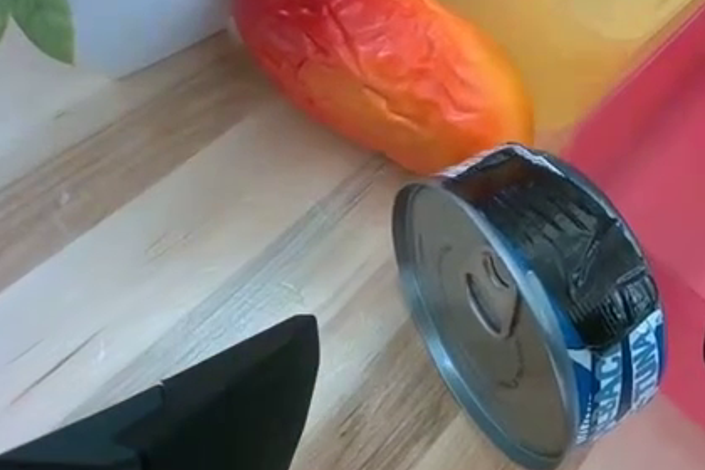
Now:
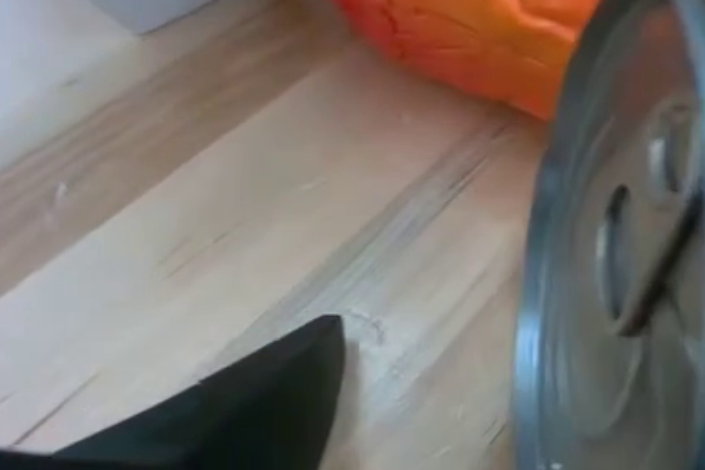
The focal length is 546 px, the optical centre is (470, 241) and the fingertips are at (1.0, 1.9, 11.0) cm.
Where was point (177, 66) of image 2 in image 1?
[146, 106]
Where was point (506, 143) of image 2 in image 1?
[384, 174]
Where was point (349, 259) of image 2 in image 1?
[278, 250]
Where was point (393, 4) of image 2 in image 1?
[310, 92]
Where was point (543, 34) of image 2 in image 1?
[401, 124]
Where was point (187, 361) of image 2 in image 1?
[167, 318]
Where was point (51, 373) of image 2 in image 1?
[69, 327]
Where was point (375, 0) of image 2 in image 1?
[298, 87]
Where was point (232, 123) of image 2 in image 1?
[191, 152]
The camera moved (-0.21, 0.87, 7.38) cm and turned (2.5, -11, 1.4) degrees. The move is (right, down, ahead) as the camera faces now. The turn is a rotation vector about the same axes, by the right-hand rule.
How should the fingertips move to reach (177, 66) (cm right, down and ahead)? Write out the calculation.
In image 1: (146, 106)
Lens distortion: small
Corrected for the turn = (146, 106) rotated by (-2.5, 11, -1.4) degrees = (274, 148)
Shift in x = 274 - 177 = 97 px
Pixels from centre = 274 - 470 = -196 px
Depth = (focal length * move right - pixels from centre * move ahead) / shift = (546 * (-0.21) - (-196) * 7.38) / 97 = (-114.66 - (-1446.48)) / 97 = 1331.82 / 97 = 13.7 cm
Right of the camera = (x - centre x) * depth / focal length = (177 - 470) * 13.7 / 546 = -7.4 cm
Down from the camera = (y - centre y) * depth / focal length = (66 - 241) * 13.7 / 546 = -4.4 cm
Offset = (right, down, depth) - fingertips = (-7.4, -4.4, 13.7) - (1.0, 1.9, 11.0) = (-8.4, -6.3, 2.7) cm
Is that point where the fingertips would close? no
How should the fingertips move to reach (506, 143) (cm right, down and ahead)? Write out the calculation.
In image 1: (384, 174)
Lens distortion: small
Corrected for the turn = (384, 174) rotated by (-2.5, 11, -1.4) degrees = (488, 200)
Shift in y = 200 - 143 = 57 px
Pixels from centre = 200 - 241 = -41 px
Depth = (focal length * move down - pixels from centre * move ahead) / shift = (546 * 0.87 - (-41) * 7.38) / 57 = (475.02 - (-302.58)) / 57 = 777.6 / 57 = 13.6 cm
Right of the camera = (x - centre x) * depth / focal length = (506 - 470) * 13.6 / 546 = 0.9 cm
Down from the camera = (y - centre y) * depth / focal length = (143 - 241) * 13.6 / 546 = -2.4 cm
Offset = (right, down, depth) - fingertips = (0.9, -2.4, 13.6) - (1.0, 1.9, 11.0) = (-0.1, -4.3, 2.6) cm
Is that point where the fingertips would close? no
